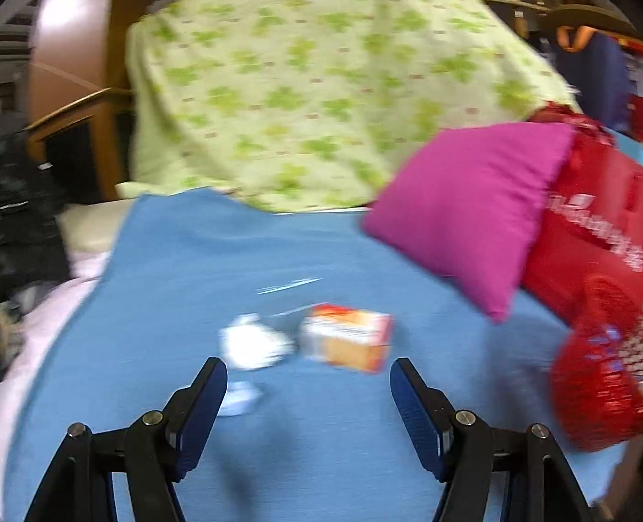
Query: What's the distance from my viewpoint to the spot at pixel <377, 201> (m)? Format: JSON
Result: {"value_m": 0.590}
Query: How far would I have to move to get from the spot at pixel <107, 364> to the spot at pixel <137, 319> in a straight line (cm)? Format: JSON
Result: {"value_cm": 9.4}
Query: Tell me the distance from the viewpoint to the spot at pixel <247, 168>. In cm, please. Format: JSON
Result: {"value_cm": 79.3}
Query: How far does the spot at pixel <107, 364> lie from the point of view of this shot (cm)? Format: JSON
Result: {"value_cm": 26.6}
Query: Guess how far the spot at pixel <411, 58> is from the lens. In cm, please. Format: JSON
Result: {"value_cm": 64.4}
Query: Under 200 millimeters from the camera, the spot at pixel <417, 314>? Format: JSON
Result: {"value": false}
